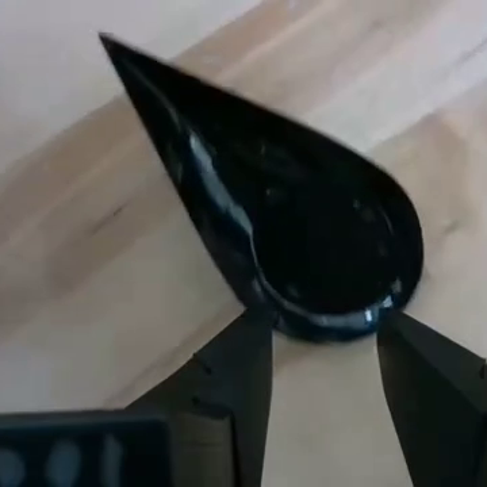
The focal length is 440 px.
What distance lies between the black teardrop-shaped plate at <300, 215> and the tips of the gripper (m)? 0.028 m away.
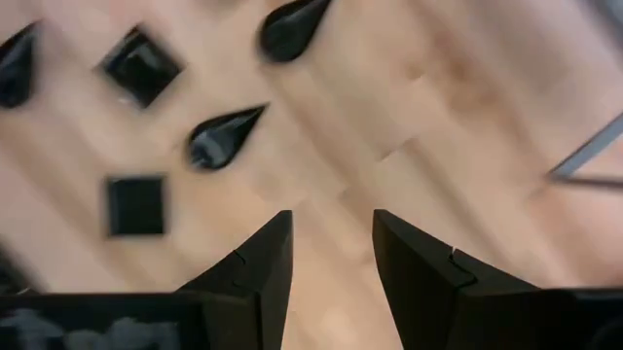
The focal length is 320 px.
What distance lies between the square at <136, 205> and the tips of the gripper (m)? 0.282 m away.
